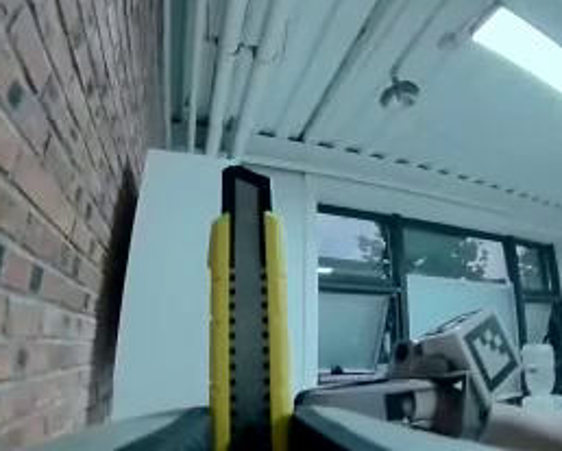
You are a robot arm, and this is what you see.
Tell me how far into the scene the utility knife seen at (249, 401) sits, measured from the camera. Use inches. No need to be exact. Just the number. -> 4
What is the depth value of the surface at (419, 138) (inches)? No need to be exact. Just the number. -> 98
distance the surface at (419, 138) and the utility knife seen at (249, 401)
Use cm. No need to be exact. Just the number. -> 275
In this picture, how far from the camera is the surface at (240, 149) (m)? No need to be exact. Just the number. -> 1.96
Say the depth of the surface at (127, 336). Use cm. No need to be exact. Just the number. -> 72
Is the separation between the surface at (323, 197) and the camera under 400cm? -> Yes.
